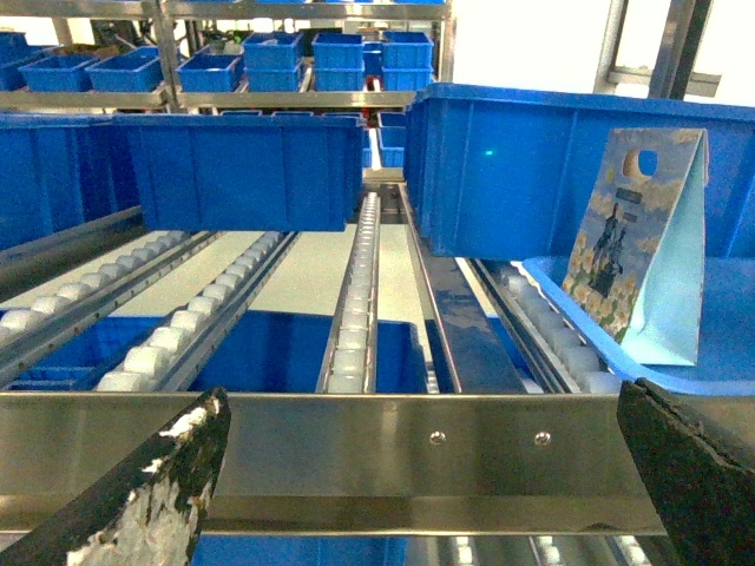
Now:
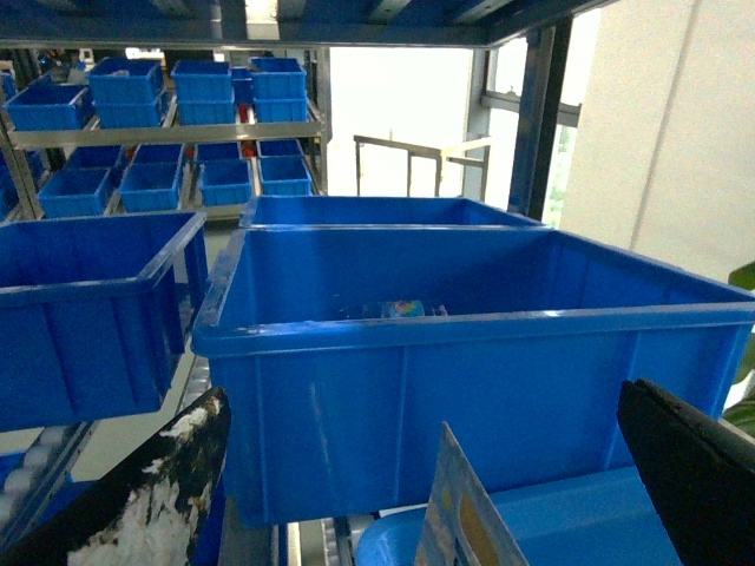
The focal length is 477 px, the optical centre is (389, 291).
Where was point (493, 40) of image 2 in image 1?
out of view
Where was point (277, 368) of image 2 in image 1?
[485, 114]
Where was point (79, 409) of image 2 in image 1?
[291, 218]
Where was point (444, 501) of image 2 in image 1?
[606, 179]
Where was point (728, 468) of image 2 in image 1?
on the gripper
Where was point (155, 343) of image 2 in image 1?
[347, 178]
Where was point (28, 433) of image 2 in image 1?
[253, 234]
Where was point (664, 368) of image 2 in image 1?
out of view
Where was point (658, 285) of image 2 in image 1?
out of view
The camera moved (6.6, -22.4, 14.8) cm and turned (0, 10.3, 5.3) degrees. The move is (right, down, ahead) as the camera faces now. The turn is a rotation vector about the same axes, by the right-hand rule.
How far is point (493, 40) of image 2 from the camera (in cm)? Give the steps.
In image 1: out of view, so can't triangulate
Estimated depth ≈ 82.9 cm
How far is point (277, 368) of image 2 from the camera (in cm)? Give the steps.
In image 1: (485, 114)
Lens distortion: small
Without the rotation = (485, 114) rotated by (0, -10.3, -5.3) degrees = (382, 113)
Shift in y = 113 − 368 = -255 px
Pixels from centre = 113 − 291 = -178 px
Depth = (focal length × move down − pixels from centre × move ahead) ÷ shift = (477 × (-22.4) − (-178) × 14.8) ÷ (-255) = (-10684.8 − (-2634.4)) ÷ (-255) = -8050.4 ÷ (-255) = 31.6 cm
